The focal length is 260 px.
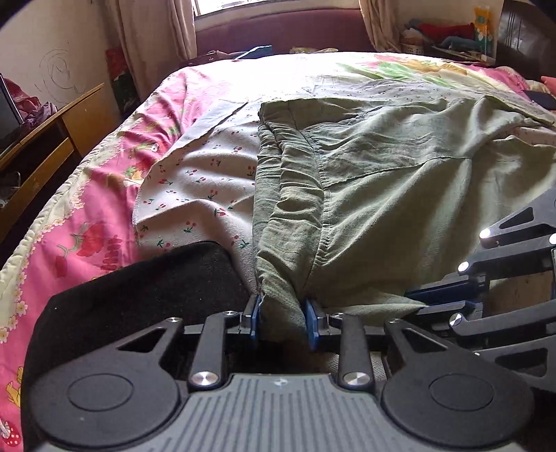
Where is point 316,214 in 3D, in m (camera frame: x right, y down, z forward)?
(0.025, -0.019, 0.185)

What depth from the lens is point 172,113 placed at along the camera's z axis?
571 millimetres

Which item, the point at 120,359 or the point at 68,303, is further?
the point at 68,303

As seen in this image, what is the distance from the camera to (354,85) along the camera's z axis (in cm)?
49.9

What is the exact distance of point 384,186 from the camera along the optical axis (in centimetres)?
20.2

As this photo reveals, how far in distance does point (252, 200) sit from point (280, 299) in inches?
5.26

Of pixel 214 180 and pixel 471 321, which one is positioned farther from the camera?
pixel 214 180

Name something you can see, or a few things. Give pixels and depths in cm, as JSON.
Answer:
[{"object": "bed", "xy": [87, 223], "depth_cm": 28.6}]

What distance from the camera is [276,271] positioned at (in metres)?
0.142

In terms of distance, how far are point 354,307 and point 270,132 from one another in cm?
23.4

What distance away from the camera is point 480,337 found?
0.090 metres

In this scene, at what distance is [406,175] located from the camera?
0.206 metres

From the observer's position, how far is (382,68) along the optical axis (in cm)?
62.9

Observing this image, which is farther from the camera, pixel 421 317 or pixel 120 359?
pixel 421 317

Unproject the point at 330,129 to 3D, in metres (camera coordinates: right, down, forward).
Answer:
(0.059, -0.132, 0.285)

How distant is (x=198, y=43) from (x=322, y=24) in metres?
1.006

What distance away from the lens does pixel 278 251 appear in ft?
0.499

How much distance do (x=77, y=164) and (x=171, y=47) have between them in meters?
1.373
